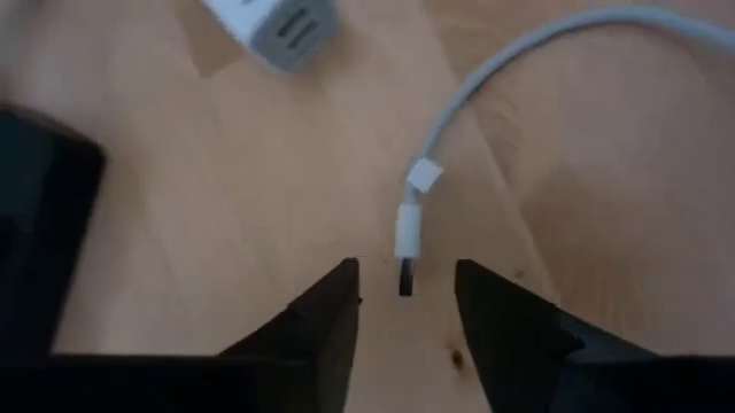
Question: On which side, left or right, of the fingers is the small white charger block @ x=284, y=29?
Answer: Left

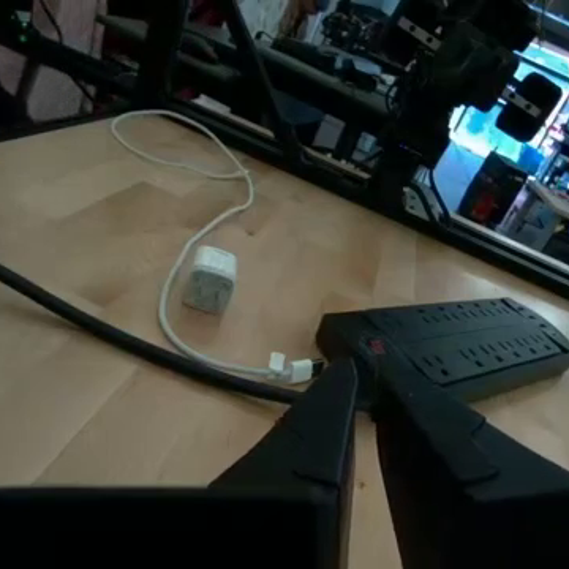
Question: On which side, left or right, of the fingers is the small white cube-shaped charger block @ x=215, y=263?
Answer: Left

